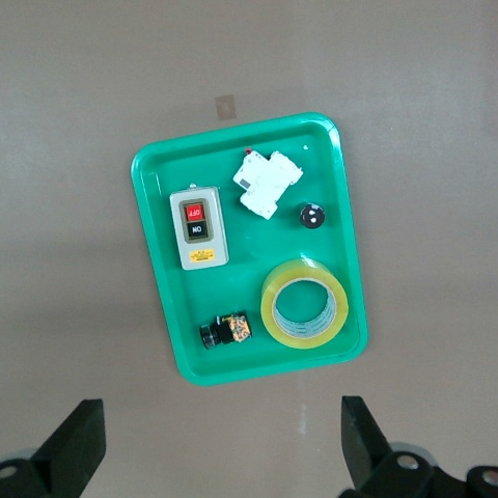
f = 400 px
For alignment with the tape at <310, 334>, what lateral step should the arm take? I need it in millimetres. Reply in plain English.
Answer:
Centering the tool tip on the tape at <310, 334> calls for a sideways translation of 89 millimeters right.
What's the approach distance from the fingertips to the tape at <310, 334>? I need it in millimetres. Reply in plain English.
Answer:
The approach-axis offset between the TCP and the tape at <310, 334> is 356 millimeters.
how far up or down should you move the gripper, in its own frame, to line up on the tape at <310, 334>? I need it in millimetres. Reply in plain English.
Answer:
The TCP, moving up or down in the gripper's frame to center on the tape at <310, 334>, needs to go 75 millimeters down.
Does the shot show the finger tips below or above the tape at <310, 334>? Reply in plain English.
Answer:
In the shot, the finger tips are below the tape at <310, 334>.
